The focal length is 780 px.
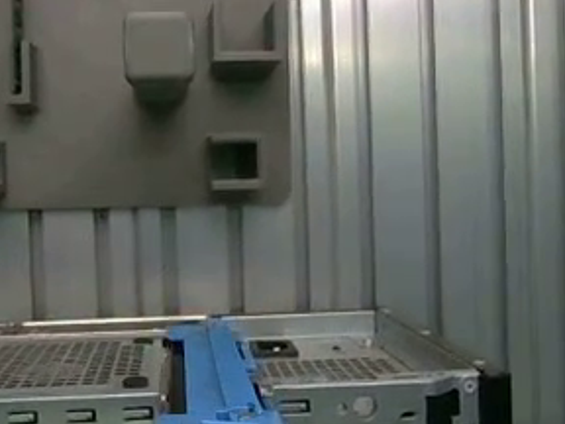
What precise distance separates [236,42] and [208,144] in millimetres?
64

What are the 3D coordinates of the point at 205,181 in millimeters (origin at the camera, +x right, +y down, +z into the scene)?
(-47, -18, 458)

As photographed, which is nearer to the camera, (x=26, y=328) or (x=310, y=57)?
(x=26, y=328)

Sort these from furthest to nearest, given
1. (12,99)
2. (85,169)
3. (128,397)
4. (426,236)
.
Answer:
(426,236) > (85,169) > (12,99) > (128,397)

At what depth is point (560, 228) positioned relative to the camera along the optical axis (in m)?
0.496

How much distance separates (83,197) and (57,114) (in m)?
0.051

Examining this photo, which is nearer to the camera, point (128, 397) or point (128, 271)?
point (128, 397)

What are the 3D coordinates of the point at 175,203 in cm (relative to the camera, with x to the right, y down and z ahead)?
(-6.4, -0.5, 45.5)

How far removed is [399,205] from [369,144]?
0.133 feet

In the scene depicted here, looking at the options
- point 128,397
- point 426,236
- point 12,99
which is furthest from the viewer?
point 426,236

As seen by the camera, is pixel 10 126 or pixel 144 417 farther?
pixel 10 126

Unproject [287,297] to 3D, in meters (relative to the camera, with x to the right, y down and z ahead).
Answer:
(0.002, 0.051, 0.471)

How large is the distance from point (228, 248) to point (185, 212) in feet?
0.110

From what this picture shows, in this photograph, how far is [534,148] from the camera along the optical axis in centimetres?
49.3

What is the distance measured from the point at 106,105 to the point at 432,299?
0.746 feet

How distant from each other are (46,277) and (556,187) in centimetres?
31.3

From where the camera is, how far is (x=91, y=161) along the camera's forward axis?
0.447m

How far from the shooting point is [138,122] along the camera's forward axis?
45.0 centimetres

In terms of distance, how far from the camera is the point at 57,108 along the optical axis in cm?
44.2

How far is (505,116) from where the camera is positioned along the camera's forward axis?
490mm

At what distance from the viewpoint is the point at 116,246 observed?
45.6 centimetres

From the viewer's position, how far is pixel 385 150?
0.480 metres

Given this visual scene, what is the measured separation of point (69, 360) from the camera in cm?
34.7
